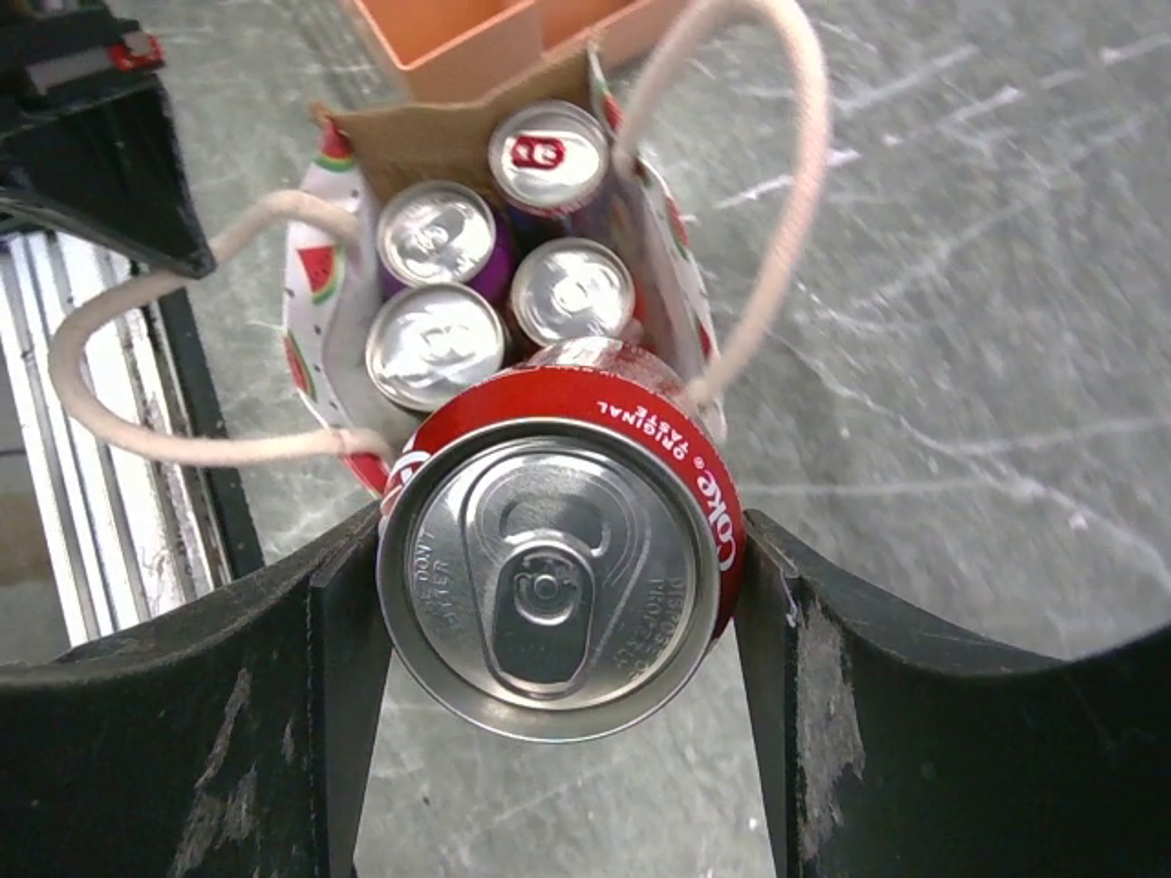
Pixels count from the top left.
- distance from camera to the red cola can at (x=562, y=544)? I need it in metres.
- 0.12 metres
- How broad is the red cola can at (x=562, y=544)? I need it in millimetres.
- 64 millimetres
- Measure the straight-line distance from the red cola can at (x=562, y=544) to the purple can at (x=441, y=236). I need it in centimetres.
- 25 centimetres
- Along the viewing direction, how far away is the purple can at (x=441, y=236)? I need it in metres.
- 0.33 metres
